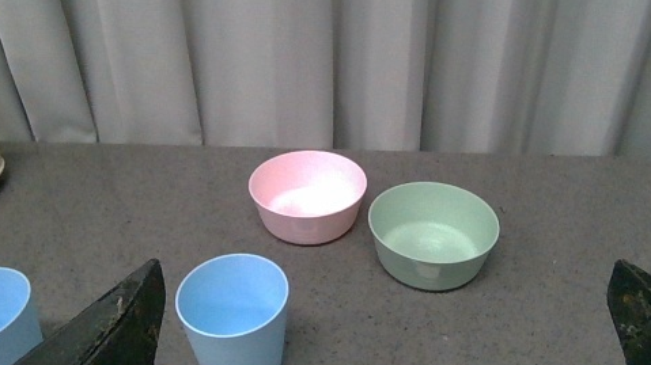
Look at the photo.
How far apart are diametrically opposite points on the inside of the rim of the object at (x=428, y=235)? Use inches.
4.4 in
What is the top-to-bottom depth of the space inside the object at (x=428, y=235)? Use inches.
1.8 in
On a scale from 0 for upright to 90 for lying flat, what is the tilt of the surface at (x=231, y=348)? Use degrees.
7°
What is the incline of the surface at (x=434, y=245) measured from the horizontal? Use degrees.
12°
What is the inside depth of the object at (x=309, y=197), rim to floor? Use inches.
1.8 in
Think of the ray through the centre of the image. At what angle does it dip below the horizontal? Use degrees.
33°
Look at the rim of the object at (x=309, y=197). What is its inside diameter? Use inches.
4.5 in
